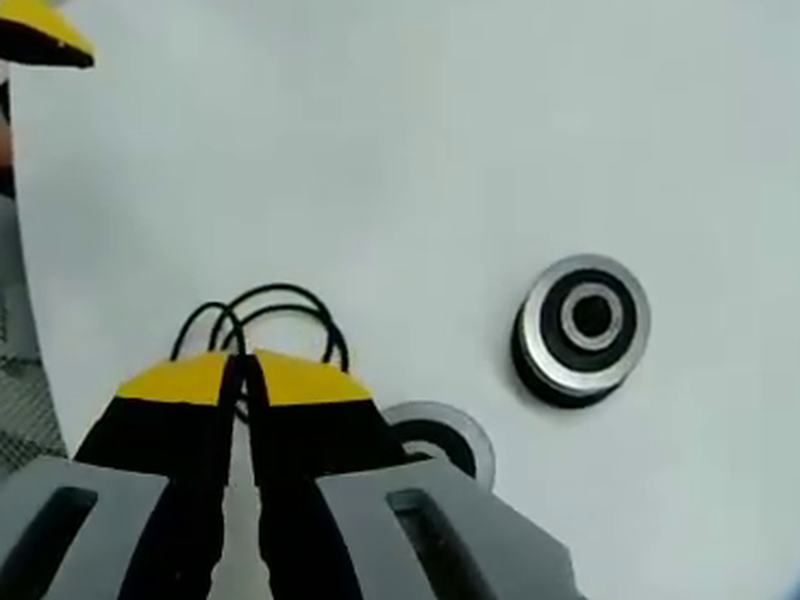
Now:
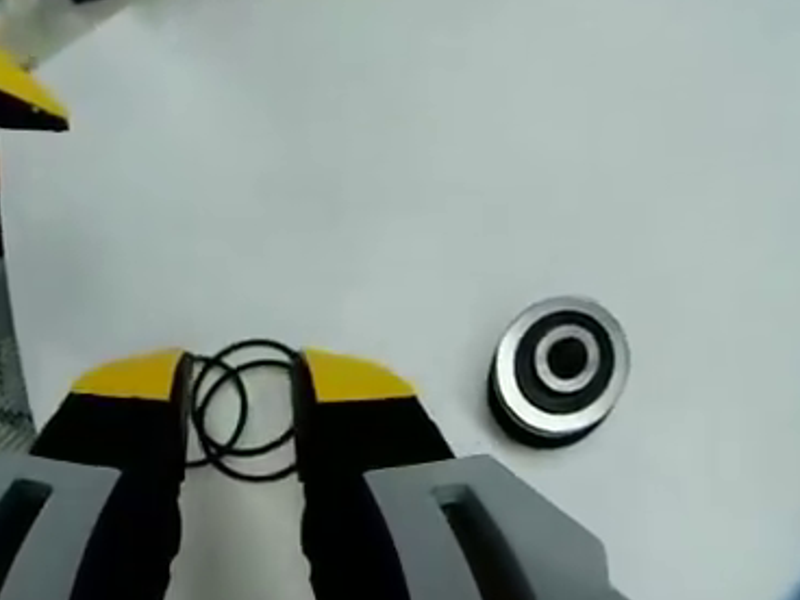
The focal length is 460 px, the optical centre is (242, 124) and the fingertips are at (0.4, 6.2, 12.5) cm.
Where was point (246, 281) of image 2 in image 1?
[267, 226]
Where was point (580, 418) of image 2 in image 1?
[602, 377]
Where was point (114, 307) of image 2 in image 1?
[132, 252]
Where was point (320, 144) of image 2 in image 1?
[342, 94]
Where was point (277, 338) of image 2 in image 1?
[298, 283]
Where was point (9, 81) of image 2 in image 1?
[33, 15]
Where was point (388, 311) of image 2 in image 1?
[411, 263]
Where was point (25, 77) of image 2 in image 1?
[49, 12]
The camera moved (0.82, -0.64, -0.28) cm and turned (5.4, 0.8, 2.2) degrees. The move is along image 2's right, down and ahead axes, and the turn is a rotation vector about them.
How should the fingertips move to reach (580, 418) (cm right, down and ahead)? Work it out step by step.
In image 1: (602, 377)
Lens distortion: too large to triangulate
Depth ≈ 7.6 cm
Right of the camera ≈ 8.7 cm
Down from the camera ≈ 7.6 cm
From the fingertips = (right, down, depth) - fingertips = (8.7, 7.6, 7.6) - (0.4, 6.2, 12.5) = (8.3, 1.4, -4.9) cm
Is that point where the fingertips would close? no
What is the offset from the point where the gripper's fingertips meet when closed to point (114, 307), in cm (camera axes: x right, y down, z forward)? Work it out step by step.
In image 1: (132, 252)
Lens distortion: too large to triangulate
Depth ≈ 18.7 cm
Right of the camera ≈ -5.7 cm
Down from the camera ≈ 8.1 cm
From the fingertips = (right, down, depth) - fingertips = (-5.7, 8.1, 18.7) - (0.4, 6.2, 12.5) = (-6.1, 1.9, 6.2) cm
Is that point where the fingertips would close? no
